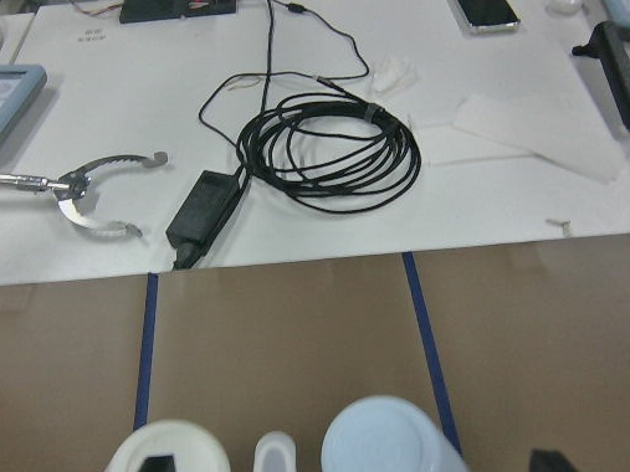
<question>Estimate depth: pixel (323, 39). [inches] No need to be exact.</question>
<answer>Somewhere near 36 inches.</answer>
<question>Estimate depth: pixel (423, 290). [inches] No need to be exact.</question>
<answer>Somewhere near 20 inches.</answer>
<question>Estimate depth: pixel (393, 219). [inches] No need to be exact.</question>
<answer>Somewhere near 26 inches.</answer>
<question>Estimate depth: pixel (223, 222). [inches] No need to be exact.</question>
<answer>Somewhere near 26 inches.</answer>
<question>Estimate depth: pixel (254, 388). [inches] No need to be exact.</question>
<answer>Somewhere near 18 inches.</answer>
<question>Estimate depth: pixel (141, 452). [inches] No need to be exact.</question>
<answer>Somewhere near 11 inches.</answer>
